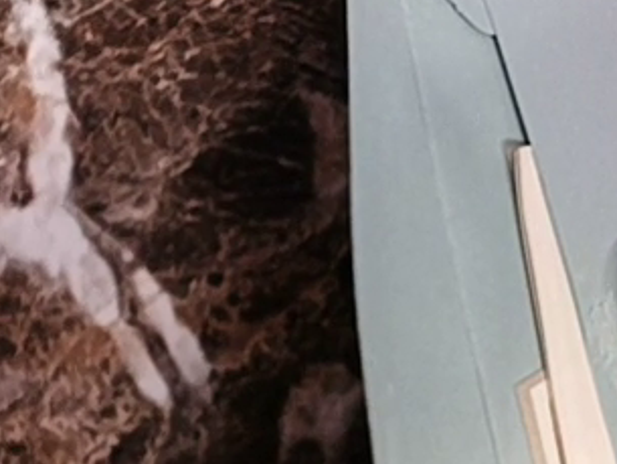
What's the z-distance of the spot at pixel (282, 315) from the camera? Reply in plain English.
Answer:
Around 87 millimetres.
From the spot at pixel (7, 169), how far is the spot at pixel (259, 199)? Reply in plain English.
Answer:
31 millimetres
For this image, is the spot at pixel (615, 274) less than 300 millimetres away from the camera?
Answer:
Yes
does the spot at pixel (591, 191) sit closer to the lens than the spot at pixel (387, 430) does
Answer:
No
